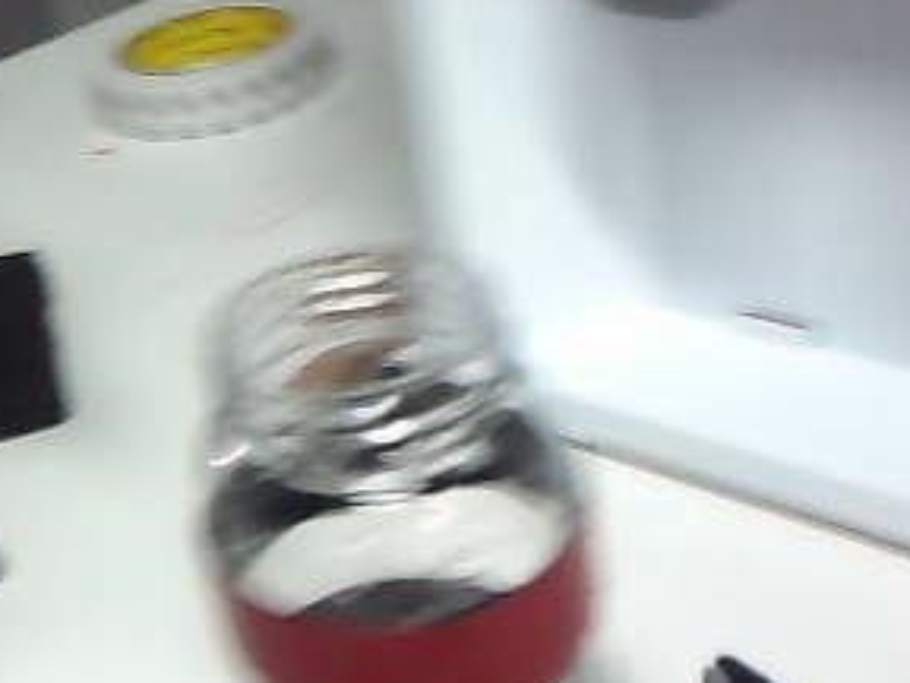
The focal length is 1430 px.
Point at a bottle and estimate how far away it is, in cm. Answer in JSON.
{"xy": [396, 513], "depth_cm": 20.6}
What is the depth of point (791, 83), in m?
0.326
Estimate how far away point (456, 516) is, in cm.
20.7
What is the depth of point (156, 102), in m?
0.611
